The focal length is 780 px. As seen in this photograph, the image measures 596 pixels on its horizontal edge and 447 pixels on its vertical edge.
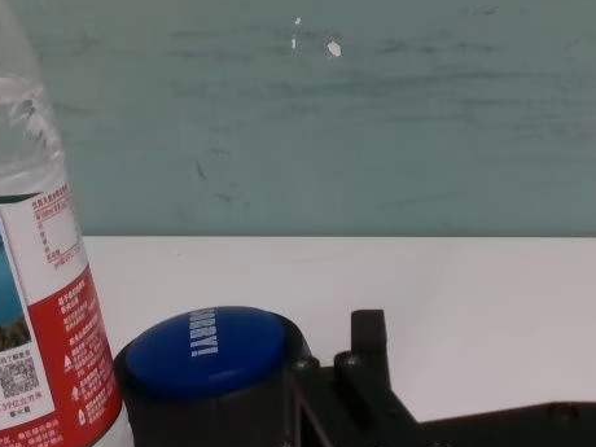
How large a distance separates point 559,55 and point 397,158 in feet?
0.378

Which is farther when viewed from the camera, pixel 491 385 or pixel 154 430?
pixel 491 385

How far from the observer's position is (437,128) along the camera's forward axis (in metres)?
0.478

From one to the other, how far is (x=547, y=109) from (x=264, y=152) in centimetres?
18.3

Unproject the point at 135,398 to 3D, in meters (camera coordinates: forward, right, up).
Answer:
(0.300, -0.061, -0.065)

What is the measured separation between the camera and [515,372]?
0.338 m

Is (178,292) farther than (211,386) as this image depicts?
Yes

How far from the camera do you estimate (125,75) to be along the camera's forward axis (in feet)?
1.760

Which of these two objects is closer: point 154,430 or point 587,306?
point 154,430

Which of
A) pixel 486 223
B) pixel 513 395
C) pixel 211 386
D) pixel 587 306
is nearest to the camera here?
pixel 211 386

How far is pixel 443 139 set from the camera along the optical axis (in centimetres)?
47.9

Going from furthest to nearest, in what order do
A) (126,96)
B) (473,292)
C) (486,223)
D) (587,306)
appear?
(126,96)
(486,223)
(473,292)
(587,306)

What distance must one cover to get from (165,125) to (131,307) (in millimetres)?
142

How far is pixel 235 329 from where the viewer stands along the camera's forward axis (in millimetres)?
322

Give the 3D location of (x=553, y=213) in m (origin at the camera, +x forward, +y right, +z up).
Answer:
(0.473, 0.157, 0.006)

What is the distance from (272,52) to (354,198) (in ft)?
0.352

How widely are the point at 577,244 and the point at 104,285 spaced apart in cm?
28.9

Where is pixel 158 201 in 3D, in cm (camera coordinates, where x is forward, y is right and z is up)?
(56.3, -9.8, 1.6)

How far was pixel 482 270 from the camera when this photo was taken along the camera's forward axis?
1.451 ft

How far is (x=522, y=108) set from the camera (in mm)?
457

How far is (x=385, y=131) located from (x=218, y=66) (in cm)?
11.7

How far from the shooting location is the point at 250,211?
54.2cm

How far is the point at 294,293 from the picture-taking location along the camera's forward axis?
44.6 centimetres
